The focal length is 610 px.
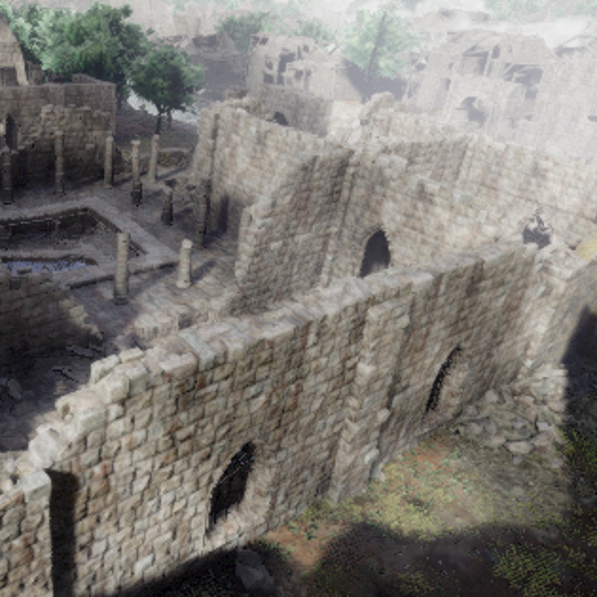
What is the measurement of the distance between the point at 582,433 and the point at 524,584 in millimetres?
6323

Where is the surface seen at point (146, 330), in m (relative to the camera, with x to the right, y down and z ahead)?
(-6.05, 1.25, 23.30)

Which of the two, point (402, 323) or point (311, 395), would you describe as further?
point (402, 323)

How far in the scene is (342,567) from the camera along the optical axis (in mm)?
15747

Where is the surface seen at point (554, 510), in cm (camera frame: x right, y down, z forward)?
(694, 591, 1911)

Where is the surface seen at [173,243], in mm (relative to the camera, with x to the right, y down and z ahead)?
(-6984, -3054, 32558)

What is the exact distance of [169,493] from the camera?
12.8 metres

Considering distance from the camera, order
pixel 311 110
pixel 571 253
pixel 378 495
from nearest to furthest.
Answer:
1. pixel 378 495
2. pixel 571 253
3. pixel 311 110

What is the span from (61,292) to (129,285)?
7.63m

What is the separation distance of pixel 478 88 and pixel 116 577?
7490cm

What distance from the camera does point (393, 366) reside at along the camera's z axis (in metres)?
16.6

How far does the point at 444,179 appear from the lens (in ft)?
112

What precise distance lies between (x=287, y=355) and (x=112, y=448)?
171 inches

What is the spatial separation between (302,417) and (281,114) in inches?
1881

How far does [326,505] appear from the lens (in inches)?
692

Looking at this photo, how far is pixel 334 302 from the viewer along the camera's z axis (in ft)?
47.0

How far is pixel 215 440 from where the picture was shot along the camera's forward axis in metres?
13.1

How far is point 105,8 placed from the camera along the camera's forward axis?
222ft

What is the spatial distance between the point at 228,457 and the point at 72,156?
31.2 meters

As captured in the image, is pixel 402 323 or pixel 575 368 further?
pixel 575 368

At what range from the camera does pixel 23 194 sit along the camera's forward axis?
3556 cm

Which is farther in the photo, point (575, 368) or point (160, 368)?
point (575, 368)

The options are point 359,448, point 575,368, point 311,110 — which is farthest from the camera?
point 311,110
